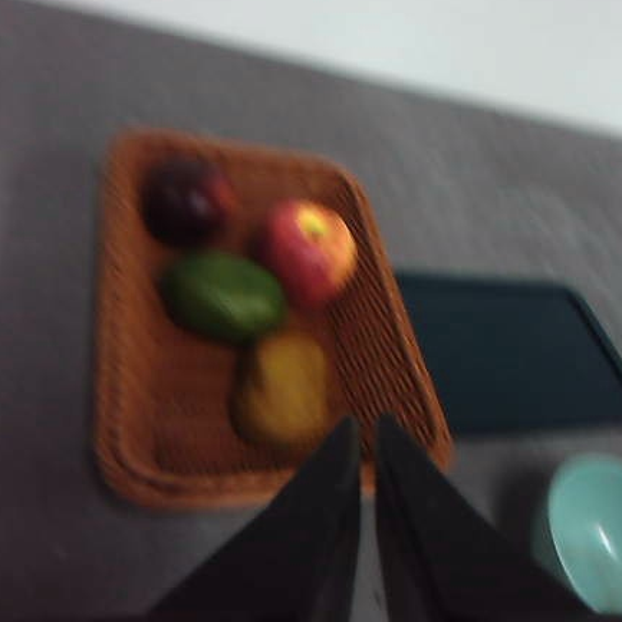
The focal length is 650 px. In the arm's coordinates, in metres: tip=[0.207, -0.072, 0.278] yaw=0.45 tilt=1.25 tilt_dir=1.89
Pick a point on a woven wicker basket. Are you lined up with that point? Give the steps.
Woven wicker basket: pixel (171, 450)
Going straight down, the gripper lands: below the image
Offset right in the image ≈ -0.032 m
Offset up in the image ≈ 0.148 m
Image right, in the arm's axes = (cos(yaw), sin(yaw)) = (cos(0.45), sin(0.45)) = (0.900, 0.435)
Image up, in the arm's axes = (-sin(yaw), cos(yaw)) = (-0.435, 0.900)
Move = offset right * image right + offset up * image up = -0.032 * (0.900, 0.435) + 0.148 * (-0.435, 0.900) = (-0.093, 0.119) m
New position = tip + move = (0.207, -0.072) + (-0.093, 0.119) = (0.114, 0.047) m
Distance to move = sqrt((-0.093)^2 + 0.119^2) = 0.151 m
Lined up (within 0.02 m)? 0.151 >= 0.02, so no
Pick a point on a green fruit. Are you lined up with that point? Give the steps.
Green fruit: pixel (219, 295)
Going straight down, the gripper lands: below the image
Offset right in the image ≈ -0.030 m
Offset up in the image ≈ 0.228 m
Image right, in the arm's axes = (cos(yaw), sin(yaw)) = (cos(0.45), sin(0.45)) = (0.900, 0.435)
Image up, in the arm's axes = (-sin(yaw), cos(yaw)) = (-0.435, 0.900)
Move = offset right * image right + offset up * image up = -0.030 * (0.900, 0.435) + 0.228 * (-0.435, 0.900) = (-0.126, 0.192) m
New position = tip + move = (0.207, -0.072) + (-0.126, 0.192) = (0.081, 0.120) m
Distance to move = sqrt((-0.126)^2 + 0.192^2) = 0.230 m
Lined up (within 0.02 m)? 0.230 >= 0.02, so no
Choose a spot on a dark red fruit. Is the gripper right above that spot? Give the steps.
Dark red fruit: pixel (187, 197)
Going straight down, the gripper lands: below the image
Offset right in the image ≈ -0.067 m
Offset up in the image ≈ 0.303 m
Image right, in the arm's axes = (cos(yaw), sin(yaw)) = (cos(0.45), sin(0.45)) = (0.900, 0.435)
Image up, in the arm's axes = (-sin(yaw), cos(yaw)) = (-0.435, 0.900)
Move = offset right * image right + offset up * image up = -0.067 * (0.900, 0.435) + 0.303 * (-0.435, 0.900) = (-0.192, 0.244) m
New position = tip + move = (0.207, -0.072) + (-0.192, 0.244) = (0.015, 0.172) m
Distance to move = sqrt((-0.192)^2 + 0.244^2) = 0.310 m
Lined up (within 0.02 m)? 0.310 >= 0.02, so no
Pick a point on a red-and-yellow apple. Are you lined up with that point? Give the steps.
Red-and-yellow apple: pixel (308, 242)
Going straight down, the gripper lands: below the image
Offset right in the image ≈ 0.018 m
Offset up in the image ≈ 0.280 m
Image right, in the arm's axes = (cos(yaw), sin(yaw)) = (cos(0.45), sin(0.45)) = (0.900, 0.435)
Image up, in the arm's axes = (-sin(yaw), cos(yaw)) = (-0.435, 0.900)
Move = offset right * image right + offset up * image up = 0.018 * (0.900, 0.435) + 0.280 * (-0.435, 0.900) = (-0.106, 0.260) m
New position = tip + move = (0.207, -0.072) + (-0.106, 0.260) = (0.101, 0.188) m
Distance to move = sqrt((-0.106)^2 + 0.260^2) = 0.281 m
Lined up (within 0.02 m)? 0.281 >= 0.02, so no
